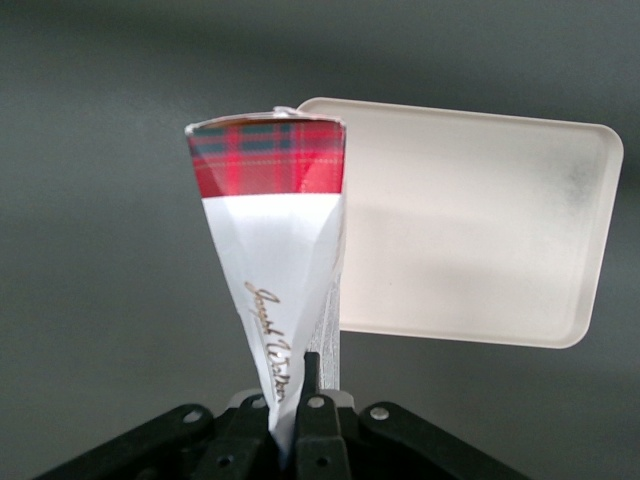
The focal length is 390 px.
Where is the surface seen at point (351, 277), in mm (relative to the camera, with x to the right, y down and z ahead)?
(34, 39, 464)

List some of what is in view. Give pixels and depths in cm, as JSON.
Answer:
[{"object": "red cookie box", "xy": [271, 260], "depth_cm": 11.3}]

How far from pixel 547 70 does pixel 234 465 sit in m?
0.501

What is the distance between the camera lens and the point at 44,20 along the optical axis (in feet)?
1.407

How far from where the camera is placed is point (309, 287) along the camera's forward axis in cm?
11.5

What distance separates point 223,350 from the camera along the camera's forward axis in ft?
1.587

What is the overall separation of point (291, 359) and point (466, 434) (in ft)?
1.556

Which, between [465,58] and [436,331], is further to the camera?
[436,331]

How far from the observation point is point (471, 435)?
1.624 feet

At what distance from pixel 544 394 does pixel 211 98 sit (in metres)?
0.541

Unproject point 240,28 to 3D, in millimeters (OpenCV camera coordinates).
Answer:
(-91, -240, 428)

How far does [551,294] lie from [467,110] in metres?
0.241

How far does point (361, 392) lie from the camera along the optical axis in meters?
0.489

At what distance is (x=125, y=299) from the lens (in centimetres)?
47.6

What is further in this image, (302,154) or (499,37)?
(499,37)

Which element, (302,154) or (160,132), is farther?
(160,132)

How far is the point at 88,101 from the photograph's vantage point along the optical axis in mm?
441

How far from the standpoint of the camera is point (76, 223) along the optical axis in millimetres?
463
